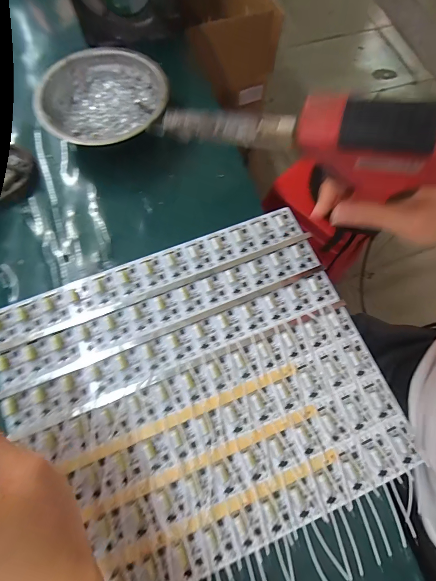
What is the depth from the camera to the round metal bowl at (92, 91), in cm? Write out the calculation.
Edge pixels: (33, 96), (169, 96)
Real span across the line of sight ≈ 14.5 cm
Span in pixels = 169 − 33 = 136 px
Focal length ≈ 300 px
Depth = focal length × real span ÷ span in pixels = 300 × 14.5 ÷ 136 = 32.0 cm
